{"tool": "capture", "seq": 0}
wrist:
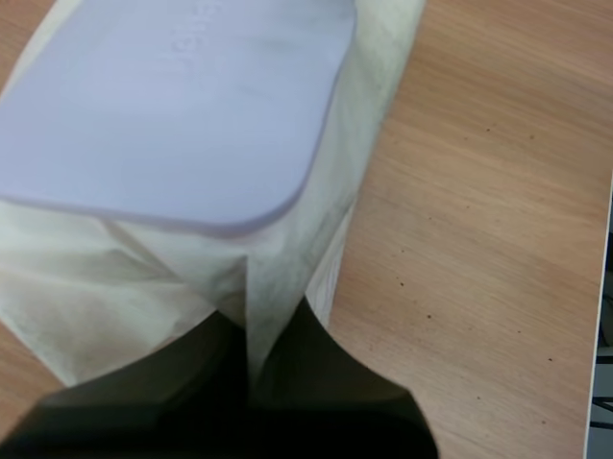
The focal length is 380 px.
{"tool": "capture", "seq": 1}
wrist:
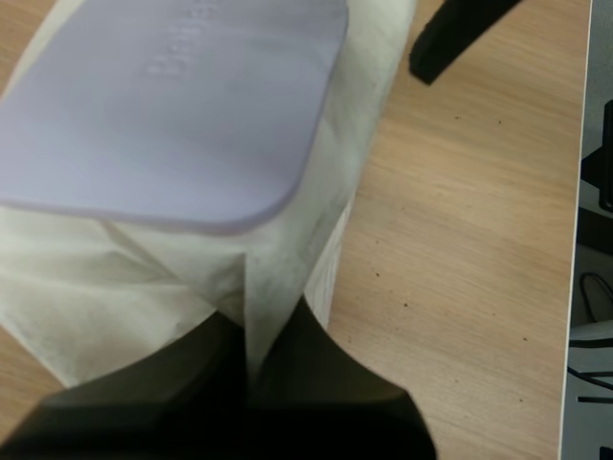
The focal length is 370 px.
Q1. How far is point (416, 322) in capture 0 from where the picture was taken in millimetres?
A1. 152

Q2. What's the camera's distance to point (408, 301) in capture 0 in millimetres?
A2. 156

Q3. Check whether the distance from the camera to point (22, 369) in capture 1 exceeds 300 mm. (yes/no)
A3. No.

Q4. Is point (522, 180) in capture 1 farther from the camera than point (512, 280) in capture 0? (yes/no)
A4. Yes.

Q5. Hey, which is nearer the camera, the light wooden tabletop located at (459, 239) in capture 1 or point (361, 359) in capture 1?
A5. point (361, 359) in capture 1

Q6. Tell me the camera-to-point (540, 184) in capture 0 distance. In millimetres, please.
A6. 188

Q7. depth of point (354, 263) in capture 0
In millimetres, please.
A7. 159

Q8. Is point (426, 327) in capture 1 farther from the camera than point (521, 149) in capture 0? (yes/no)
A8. No.

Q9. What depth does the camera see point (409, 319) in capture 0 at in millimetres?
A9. 153

